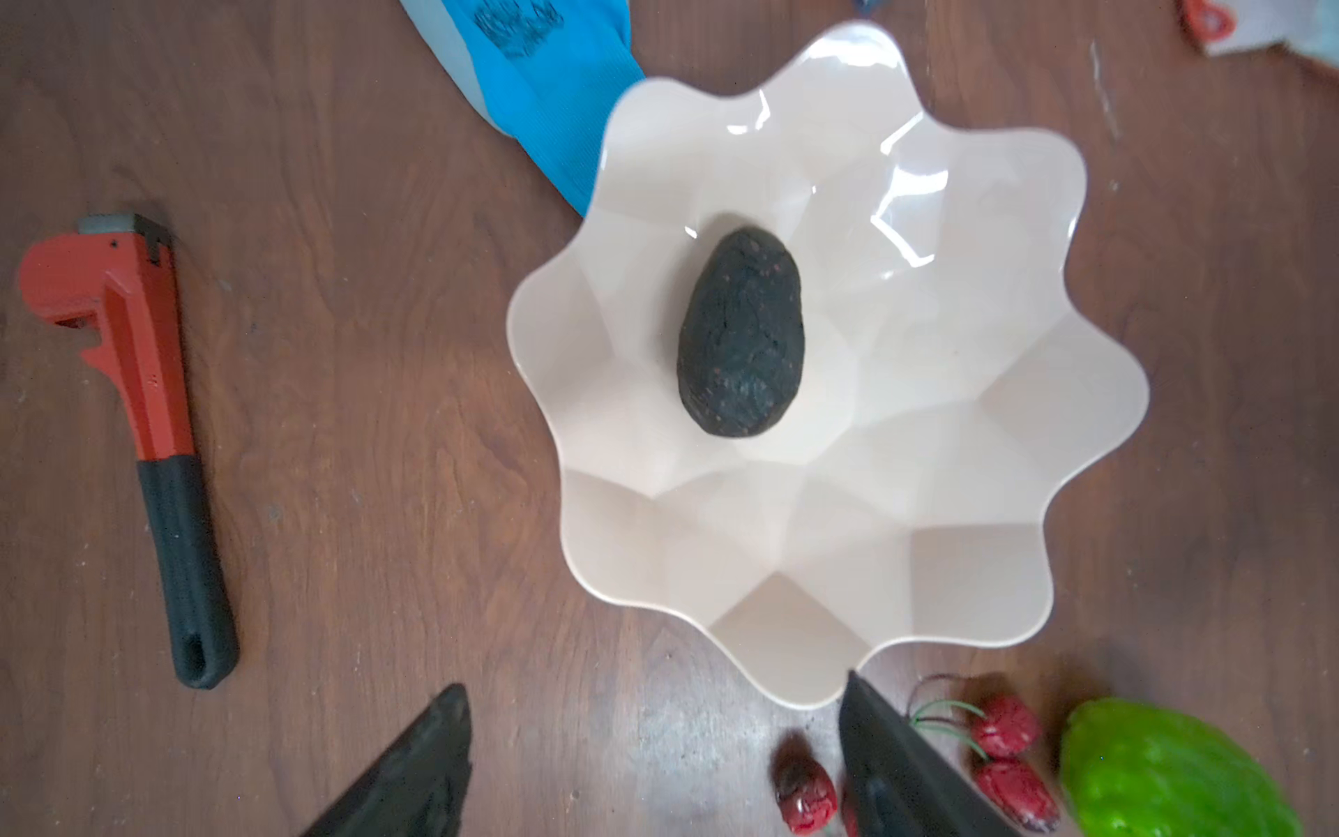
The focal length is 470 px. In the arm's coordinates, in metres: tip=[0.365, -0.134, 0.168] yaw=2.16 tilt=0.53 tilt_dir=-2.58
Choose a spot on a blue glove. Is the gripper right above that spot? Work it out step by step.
Blue glove: at (537, 59)
Going straight down, the gripper lands at: (649, 583)
Offset right in the image ≈ -0.057 m
Offset up in the image ≈ 0.242 m
Image right, in the arm's axes = (cos(yaw), sin(yaw)) = (cos(2.16), sin(2.16)) = (-0.556, 0.831)
Image up, in the arm's axes = (-sin(yaw), cos(yaw)) = (-0.831, -0.556)
Move = offset right × image right + offset up × image up = -0.057 × (-0.556, 0.831) + 0.242 × (-0.831, -0.556) = (-0.169, -0.182) m
Goal = tip + move = (0.365, -0.134) + (-0.169, -0.182) = (0.196, -0.316) m
Length of the move = √((-0.169)² + (-0.182)²) = 0.248 m
Lined up (within 0.02 m)? 0.248 ≥ 0.02, so no
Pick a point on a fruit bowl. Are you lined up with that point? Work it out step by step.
Fruit bowl: at (839, 536)
Going straight down, the gripper lands at: (649, 583)
Offset right in the image ≈ 0.092 m
Offset up in the image ≈ 0.013 m
Image right, in the arm's axes = (cos(yaw), sin(yaw)) = (cos(2.16), sin(2.16)) = (-0.556, 0.831)
Image up, in the arm's axes = (-sin(yaw), cos(yaw)) = (-0.831, -0.556)
Move = offset right × image right + offset up × image up = 0.092 × (-0.556, 0.831) + 0.013 × (-0.831, -0.556) = (-0.062, 0.069) m
Goal = tip + move = (0.365, -0.134) + (-0.062, 0.069) = (0.303, -0.065) m
Length of the move = √((-0.062)² + 0.069²) = 0.093 m
Lined up (within 0.02 m)? 0.093 ≥ 0.02, so no
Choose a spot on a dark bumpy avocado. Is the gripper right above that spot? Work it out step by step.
Dark bumpy avocado: at (741, 335)
Going straight down, the gripper lands at: (649, 583)
Offset right in the image ≈ 0.038 m
Offset up in the image ≈ 0.095 m
Image right, in the arm's axes = (cos(yaw), sin(yaw)) = (cos(2.16), sin(2.16)) = (-0.556, 0.831)
Image up, in the arm's axes = (-sin(yaw), cos(yaw)) = (-0.831, -0.556)
Move = offset right × image right + offset up × image up = 0.038 × (-0.556, 0.831) + 0.095 × (-0.831, -0.556) = (-0.100, -0.021) m
Goal = tip + move = (0.365, -0.134) + (-0.100, -0.021) = (0.265, -0.155) m
Length of the move = √((-0.100)² + (-0.021)²) = 0.102 m
Lined up (within 0.02 m)? 0.102 ≥ 0.02, so no
